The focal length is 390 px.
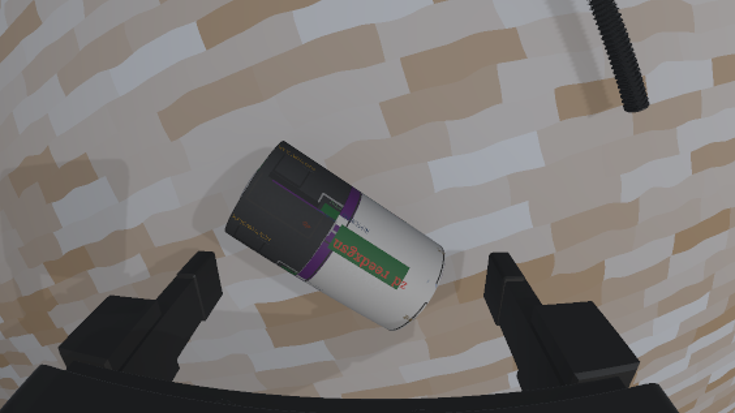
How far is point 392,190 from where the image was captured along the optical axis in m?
0.131

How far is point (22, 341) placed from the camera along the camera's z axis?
175 mm

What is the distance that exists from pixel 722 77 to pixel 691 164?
0.042 metres

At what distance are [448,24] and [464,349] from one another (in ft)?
0.424

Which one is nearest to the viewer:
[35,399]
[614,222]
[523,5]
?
[35,399]

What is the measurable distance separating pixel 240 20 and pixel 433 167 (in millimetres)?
81

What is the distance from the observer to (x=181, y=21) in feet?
0.362

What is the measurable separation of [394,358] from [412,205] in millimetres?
72

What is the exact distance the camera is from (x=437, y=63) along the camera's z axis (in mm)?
115

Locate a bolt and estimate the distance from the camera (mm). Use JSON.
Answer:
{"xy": [617, 46], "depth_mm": 94}

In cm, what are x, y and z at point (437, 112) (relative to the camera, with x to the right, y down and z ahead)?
(2.2, -3.0, 12.1)

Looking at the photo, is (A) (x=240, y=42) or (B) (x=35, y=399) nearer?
(B) (x=35, y=399)

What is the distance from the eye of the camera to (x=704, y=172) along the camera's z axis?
4.82 inches

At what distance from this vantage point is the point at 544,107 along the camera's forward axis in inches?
4.65

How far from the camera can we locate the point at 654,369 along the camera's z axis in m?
0.164

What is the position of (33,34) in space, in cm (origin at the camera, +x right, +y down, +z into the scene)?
(-14.1, -7.4, 10.8)

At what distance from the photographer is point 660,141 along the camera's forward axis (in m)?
0.119

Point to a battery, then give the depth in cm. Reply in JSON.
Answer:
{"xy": [336, 239], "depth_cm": 10.3}

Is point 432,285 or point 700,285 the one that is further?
point 700,285
